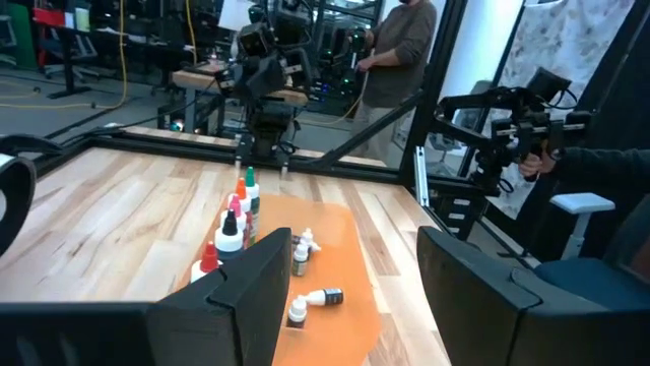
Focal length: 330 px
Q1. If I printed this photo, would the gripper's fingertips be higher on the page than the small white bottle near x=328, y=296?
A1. yes

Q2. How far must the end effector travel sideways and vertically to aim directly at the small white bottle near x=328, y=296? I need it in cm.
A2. 1.0 to the left, 20.0 down

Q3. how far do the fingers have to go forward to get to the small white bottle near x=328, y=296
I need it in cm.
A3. 22.5

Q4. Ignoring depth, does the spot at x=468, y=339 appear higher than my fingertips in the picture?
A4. no

